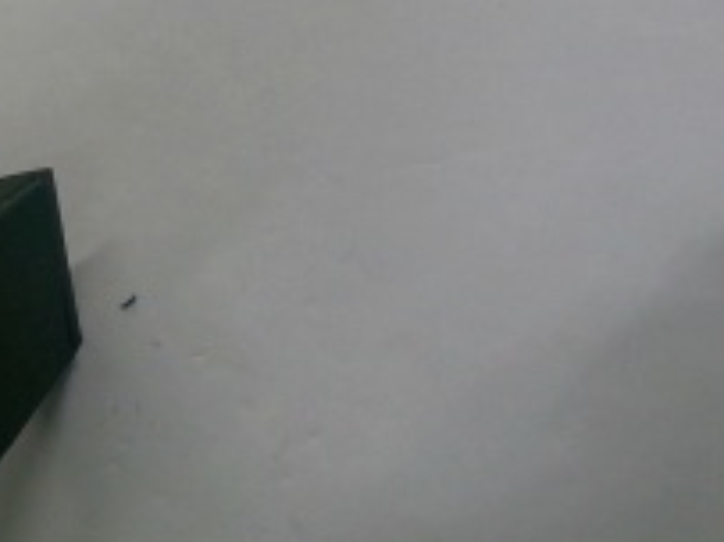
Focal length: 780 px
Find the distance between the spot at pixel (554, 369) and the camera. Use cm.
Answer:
9.5 centimeters
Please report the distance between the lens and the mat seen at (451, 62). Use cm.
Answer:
11.1 centimeters
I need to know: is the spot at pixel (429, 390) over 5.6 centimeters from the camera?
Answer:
Yes
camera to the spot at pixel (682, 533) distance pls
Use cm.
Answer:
8.8 centimeters
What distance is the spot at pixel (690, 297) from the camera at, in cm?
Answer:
9.8 centimeters
